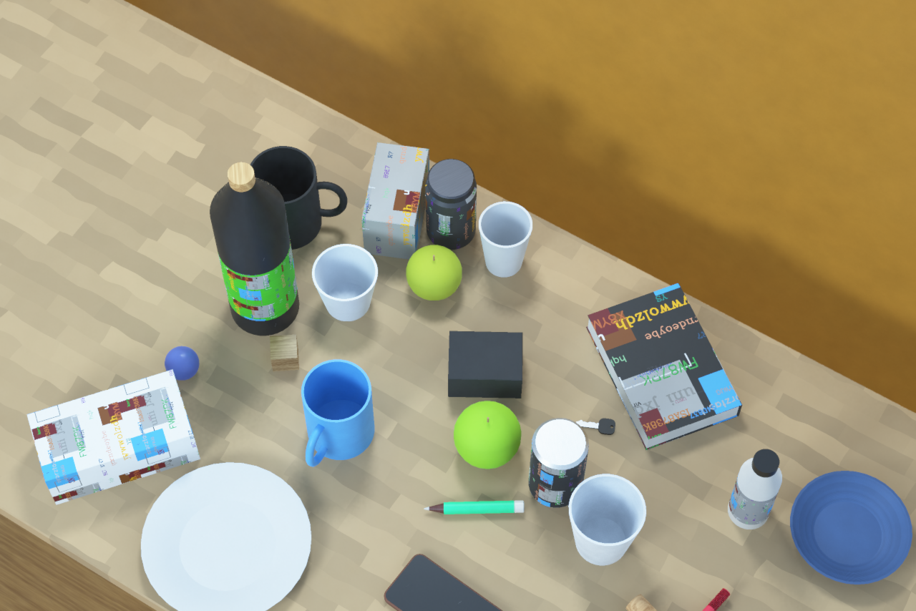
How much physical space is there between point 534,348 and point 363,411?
0.272m

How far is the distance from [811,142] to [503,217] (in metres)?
0.395

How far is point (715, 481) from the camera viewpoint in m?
2.260

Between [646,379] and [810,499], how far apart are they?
0.245m

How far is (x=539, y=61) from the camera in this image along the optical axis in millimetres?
2447

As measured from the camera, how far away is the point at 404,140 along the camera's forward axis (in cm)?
281.8

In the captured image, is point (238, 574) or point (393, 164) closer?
point (238, 574)

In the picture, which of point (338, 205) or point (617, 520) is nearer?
point (617, 520)

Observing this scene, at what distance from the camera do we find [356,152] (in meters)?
2.487

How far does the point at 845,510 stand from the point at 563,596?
0.358 metres

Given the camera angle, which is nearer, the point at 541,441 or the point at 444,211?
the point at 541,441

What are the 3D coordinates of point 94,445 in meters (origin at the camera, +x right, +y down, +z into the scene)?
(-0.431, 0.166, 2.201)

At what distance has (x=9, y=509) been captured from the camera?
2239 mm

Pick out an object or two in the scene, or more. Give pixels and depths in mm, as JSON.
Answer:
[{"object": "can", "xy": [557, 461], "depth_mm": 2139}, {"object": "bottle", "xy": [255, 252], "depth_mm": 2173}]

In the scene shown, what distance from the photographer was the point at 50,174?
246.8cm

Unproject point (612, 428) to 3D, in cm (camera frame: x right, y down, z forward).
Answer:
(19.1, 15.2, 229.0)

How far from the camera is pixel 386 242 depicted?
237.7cm

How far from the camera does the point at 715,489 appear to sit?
88.78 inches
